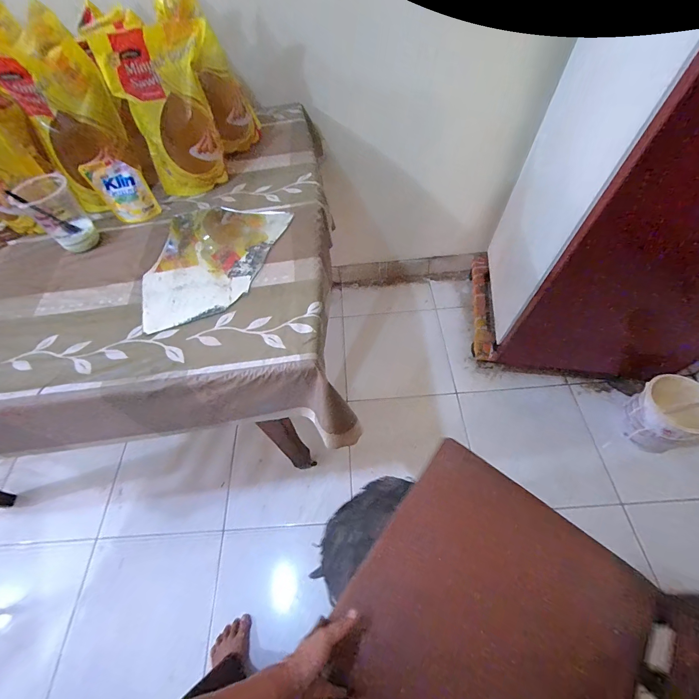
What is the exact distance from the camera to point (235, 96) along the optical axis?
0.759 m

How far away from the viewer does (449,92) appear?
3.802 feet

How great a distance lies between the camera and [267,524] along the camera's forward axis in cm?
113.1

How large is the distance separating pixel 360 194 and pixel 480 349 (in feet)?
2.505

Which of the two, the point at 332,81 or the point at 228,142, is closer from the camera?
the point at 228,142

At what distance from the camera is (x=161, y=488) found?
119.2 centimetres

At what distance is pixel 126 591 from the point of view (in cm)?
104.7

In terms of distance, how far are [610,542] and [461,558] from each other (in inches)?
31.62

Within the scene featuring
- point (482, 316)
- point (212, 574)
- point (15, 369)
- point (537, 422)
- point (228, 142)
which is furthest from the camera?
point (482, 316)

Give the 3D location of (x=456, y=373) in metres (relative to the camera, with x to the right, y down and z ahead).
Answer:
(0.418, 0.092, 1.372)

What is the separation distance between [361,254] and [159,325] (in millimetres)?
1133

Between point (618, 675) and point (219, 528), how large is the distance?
1.007 meters

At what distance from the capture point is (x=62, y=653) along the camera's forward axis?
0.978m

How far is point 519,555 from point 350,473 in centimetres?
68.8

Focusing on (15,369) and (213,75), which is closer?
(15,369)

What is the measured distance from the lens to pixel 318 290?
0.603m

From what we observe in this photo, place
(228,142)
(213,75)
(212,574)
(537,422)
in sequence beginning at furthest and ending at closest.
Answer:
(537,422)
(212,574)
(228,142)
(213,75)

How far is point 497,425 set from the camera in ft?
4.155

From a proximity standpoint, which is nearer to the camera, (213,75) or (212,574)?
(213,75)

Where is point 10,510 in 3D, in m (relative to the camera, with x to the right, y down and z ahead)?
(-1.151, 0.545, 1.192)

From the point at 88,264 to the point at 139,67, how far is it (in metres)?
0.356

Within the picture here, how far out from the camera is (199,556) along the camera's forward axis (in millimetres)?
1081

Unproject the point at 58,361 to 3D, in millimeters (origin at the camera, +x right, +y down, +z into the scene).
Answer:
(-444, 19, 536)
